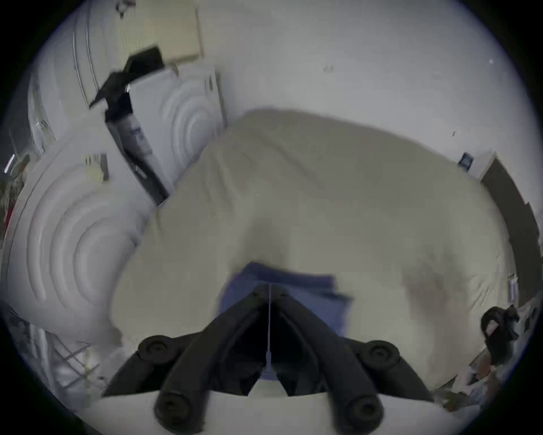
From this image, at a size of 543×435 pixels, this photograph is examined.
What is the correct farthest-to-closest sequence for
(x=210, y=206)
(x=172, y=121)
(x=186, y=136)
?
1. (x=186, y=136)
2. (x=172, y=121)
3. (x=210, y=206)

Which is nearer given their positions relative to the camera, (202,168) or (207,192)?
(207,192)

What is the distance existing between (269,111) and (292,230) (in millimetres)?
798

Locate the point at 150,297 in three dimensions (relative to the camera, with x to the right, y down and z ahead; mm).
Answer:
(-260, 169, 252)

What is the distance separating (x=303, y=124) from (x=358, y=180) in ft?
1.391

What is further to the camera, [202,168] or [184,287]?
[202,168]

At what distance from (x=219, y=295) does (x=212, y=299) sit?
1.6cm

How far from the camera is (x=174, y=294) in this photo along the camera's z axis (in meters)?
0.260

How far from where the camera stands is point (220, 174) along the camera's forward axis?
46.2cm

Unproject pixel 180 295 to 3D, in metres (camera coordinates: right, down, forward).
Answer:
(-0.179, 0.152, 0.258)

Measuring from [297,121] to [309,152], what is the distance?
313 millimetres

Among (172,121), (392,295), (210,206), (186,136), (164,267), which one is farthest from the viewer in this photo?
(186,136)

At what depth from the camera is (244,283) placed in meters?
0.274

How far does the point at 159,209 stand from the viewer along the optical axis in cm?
40.4

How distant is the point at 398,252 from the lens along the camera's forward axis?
0.287 m

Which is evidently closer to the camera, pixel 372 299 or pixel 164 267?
pixel 372 299

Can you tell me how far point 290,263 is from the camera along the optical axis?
0.295 metres

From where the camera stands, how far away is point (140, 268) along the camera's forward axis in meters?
0.290

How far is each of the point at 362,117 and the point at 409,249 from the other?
820 mm

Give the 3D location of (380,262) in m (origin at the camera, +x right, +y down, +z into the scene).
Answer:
(0.229, 0.093, 0.280)

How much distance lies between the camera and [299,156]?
0.497 meters

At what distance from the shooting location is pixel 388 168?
0.459 metres

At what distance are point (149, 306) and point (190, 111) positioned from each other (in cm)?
70.2
